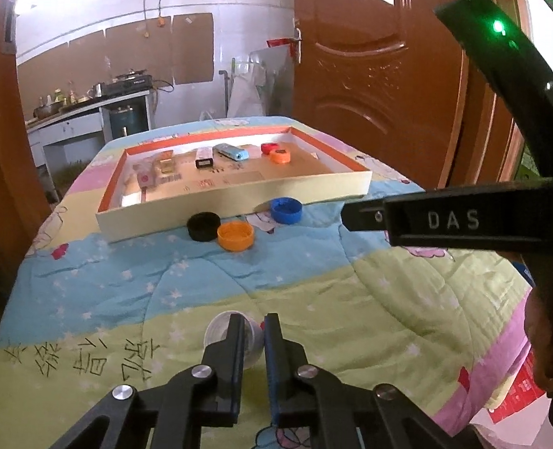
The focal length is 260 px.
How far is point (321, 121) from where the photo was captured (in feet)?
3.315

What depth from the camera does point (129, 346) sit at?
0.125 m

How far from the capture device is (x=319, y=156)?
0.388 m

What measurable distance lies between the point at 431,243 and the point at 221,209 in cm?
19.5

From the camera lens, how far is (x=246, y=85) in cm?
143.1

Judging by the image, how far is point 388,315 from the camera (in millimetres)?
158

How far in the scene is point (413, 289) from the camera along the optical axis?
7.03 inches

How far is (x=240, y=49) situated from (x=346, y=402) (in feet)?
7.930

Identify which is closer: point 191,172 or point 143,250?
point 143,250

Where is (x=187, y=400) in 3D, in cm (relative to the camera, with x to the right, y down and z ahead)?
(-2.4, 4.9, 5.6)

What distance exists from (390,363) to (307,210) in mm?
172

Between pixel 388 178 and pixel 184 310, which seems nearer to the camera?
pixel 184 310

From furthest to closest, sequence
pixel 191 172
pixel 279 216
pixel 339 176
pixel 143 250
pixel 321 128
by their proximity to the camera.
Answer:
1. pixel 321 128
2. pixel 191 172
3. pixel 339 176
4. pixel 279 216
5. pixel 143 250

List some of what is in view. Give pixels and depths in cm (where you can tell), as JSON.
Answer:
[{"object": "shallow cardboard tray", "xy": [233, 208], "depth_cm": 24.6}, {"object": "orange cap", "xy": [235, 235], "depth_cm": 21.5}, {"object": "clear plastic cap", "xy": [218, 333]}, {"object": "blue cap", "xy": [285, 210], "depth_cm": 26.1}, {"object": "black cap", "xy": [203, 226], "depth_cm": 22.2}]

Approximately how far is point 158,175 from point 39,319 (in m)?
0.247

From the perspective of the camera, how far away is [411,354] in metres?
0.132

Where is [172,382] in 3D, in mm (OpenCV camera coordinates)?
(-32, 48, 64)

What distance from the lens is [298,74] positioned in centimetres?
106.2
